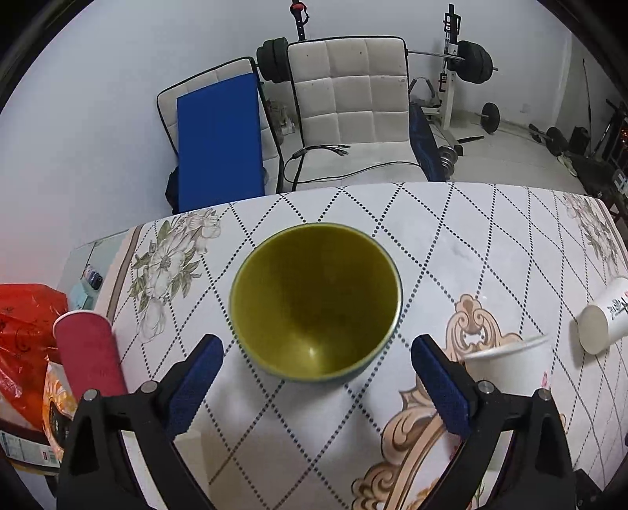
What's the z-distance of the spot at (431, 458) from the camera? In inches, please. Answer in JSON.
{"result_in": 4.8}
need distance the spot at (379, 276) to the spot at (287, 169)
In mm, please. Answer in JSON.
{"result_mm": 778}
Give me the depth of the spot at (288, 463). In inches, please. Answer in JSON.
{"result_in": 5.4}
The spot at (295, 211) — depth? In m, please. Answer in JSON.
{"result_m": 0.254}
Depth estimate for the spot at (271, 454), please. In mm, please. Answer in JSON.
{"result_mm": 143}
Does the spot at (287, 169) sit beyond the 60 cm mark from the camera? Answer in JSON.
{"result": true}
